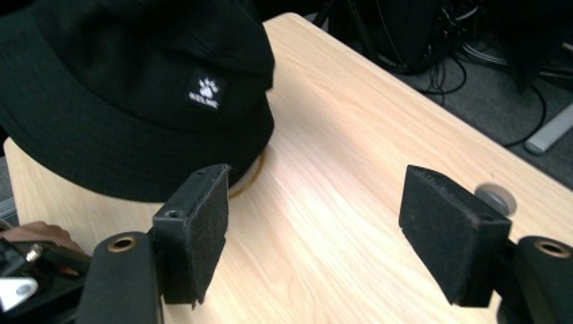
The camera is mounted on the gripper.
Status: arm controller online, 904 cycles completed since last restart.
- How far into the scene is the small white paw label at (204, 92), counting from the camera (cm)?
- 24.4 cm.
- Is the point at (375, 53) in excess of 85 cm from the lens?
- Yep.
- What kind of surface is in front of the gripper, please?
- A light wood-look tabletop.
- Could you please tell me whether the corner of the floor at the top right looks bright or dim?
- The floor area at the top right looks dim.
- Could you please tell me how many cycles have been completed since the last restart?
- The arm controller has completed 904 cycles since the last restart.
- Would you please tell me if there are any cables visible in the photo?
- Yes, there are cables.
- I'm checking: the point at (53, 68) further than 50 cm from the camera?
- Nope.
